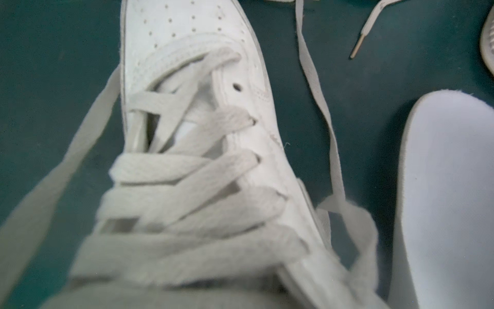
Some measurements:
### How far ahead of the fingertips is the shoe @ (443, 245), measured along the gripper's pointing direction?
Approx. 1.7 centimetres.

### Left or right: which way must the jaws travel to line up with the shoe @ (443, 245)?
Should be right.

